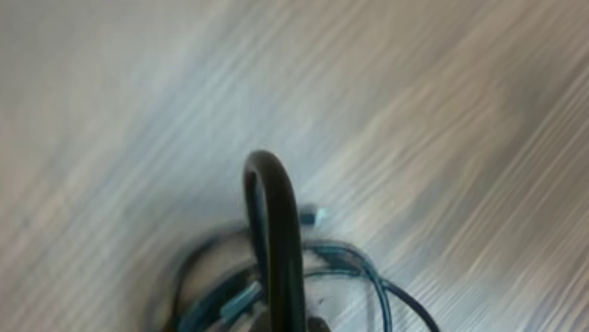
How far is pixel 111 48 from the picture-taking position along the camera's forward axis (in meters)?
0.300

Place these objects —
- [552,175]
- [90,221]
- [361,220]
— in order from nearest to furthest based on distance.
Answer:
[90,221], [361,220], [552,175]

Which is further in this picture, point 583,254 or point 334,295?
point 583,254

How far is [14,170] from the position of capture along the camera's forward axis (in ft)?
0.941

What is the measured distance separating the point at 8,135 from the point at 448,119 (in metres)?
0.275

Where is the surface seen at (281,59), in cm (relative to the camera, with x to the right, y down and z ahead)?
(-0.8, -6.8, 31.3)

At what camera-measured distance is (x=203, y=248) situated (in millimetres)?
297

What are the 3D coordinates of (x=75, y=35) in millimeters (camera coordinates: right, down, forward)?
(-134, -80, 298)

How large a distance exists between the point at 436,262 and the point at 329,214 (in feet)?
0.252

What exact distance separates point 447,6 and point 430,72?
49 millimetres

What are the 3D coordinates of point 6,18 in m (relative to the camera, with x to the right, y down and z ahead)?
(-0.174, -0.089, 0.294)

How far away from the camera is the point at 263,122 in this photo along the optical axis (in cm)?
30.8

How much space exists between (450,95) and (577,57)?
102 mm

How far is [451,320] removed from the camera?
0.313m

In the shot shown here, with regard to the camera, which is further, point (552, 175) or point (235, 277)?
point (552, 175)

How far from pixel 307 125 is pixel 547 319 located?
0.206m

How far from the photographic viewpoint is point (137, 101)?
0.981ft

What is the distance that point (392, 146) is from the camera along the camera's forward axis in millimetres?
318

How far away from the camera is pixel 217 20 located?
31.0 cm

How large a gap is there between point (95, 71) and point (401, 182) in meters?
0.204

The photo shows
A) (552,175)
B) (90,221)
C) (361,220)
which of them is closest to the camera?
(90,221)

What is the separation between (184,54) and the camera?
12.02 inches

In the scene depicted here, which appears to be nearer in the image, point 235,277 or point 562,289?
point 235,277
